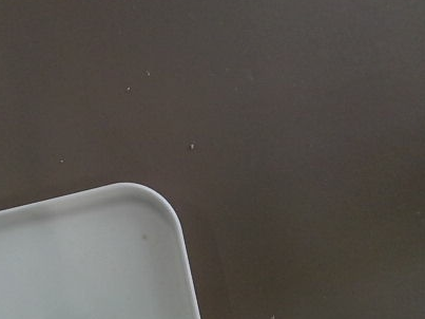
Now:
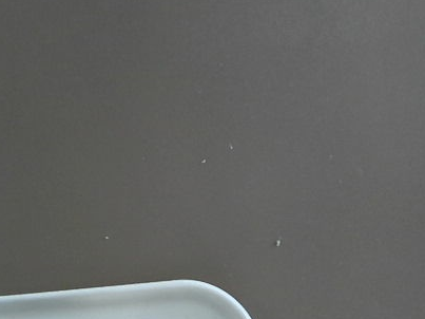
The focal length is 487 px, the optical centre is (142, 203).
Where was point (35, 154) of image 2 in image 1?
[0, 103]
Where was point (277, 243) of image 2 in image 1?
[191, 146]
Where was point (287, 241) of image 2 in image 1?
[198, 143]
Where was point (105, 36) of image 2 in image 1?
[41, 0]
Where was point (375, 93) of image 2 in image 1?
[256, 11]
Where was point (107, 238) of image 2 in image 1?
[61, 161]
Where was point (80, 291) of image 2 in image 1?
[44, 204]
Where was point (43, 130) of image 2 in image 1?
[4, 83]
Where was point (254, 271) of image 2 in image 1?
[175, 171]
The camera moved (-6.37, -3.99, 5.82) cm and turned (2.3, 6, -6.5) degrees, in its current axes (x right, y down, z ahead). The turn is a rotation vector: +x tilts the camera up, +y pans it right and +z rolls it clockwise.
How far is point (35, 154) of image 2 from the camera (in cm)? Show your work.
Same point in image 1: (0, 103)
Lens distortion: small
With the camera's turn undone = (0, 103) rotated by (-2.3, -6, 6.5) degrees = (-44, 101)
Parallax in x = -44 - 35 = -79 px
Pixels from centre = -44 - 142 = -186 px
Depth = (focal length * move right - pixels from centre * move ahead) / parallax = (487 * (-6.37) - (-186) * 5.82) / (-79) = (-3102.19 - (-1082.52)) / (-79) = -2019.67 / (-79) = 25.6 cm
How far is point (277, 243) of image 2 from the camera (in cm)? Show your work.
Same point in image 1: (191, 146)
Lens distortion: small
With the camera's turn undone = (191, 146) rotated by (-2.3, -6, 6.5) degrees = (145, 169)
Parallax in x = 145 - 277 = -132 px
Pixels from centre = 145 - 142 = 3 px
Depth = (focal length * move right - pixels from centre * move ahead) / parallax = (487 * (-6.37) - 3 * 5.82) / (-132) = (-3102.19 - 17.46) / (-132) = -3119.65 / (-132) = 23.6 cm
